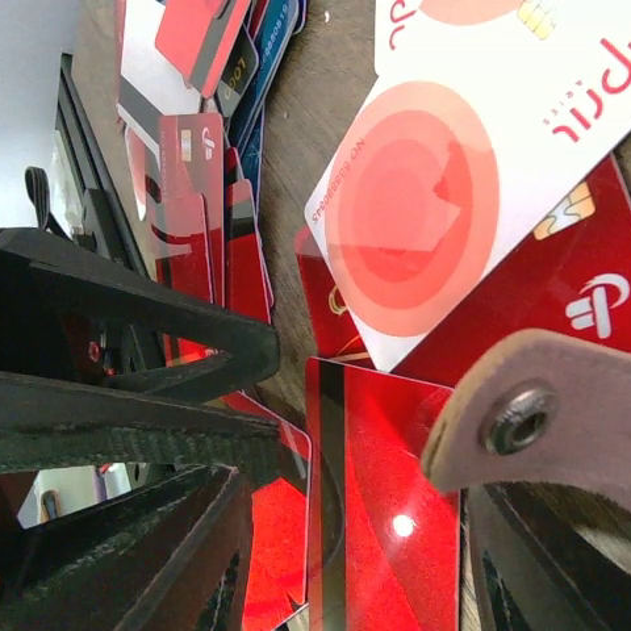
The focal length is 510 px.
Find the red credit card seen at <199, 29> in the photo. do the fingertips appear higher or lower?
Lower.
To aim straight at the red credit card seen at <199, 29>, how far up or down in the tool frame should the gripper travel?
Up by 8.6 centimeters.
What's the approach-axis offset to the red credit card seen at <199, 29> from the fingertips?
11.5 centimeters.
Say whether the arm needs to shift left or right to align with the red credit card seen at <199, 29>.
Left.
